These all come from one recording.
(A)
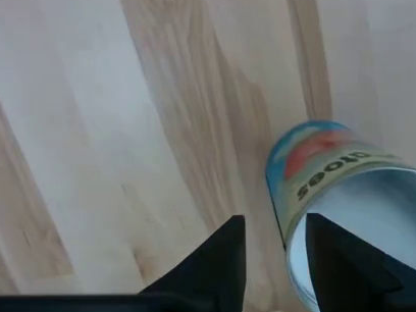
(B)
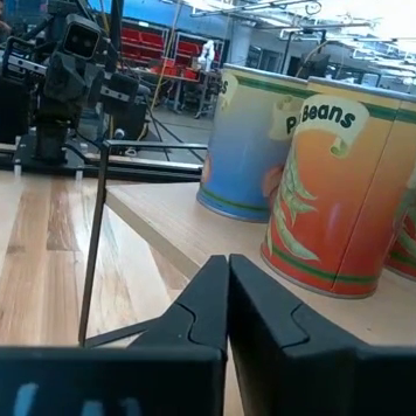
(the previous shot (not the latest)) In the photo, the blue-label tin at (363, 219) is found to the right of the gripper.
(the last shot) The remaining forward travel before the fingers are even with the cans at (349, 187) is 0.067 m.
